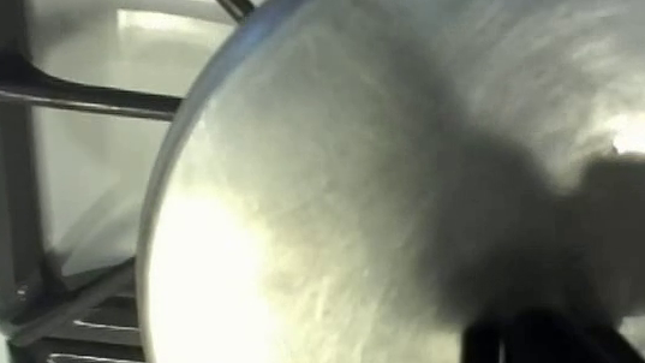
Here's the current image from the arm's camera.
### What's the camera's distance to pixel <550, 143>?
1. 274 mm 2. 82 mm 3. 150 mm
3

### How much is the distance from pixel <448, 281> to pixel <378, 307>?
13 mm

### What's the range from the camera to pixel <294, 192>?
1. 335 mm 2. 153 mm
2

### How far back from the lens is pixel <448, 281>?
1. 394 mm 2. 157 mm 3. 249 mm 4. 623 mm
2

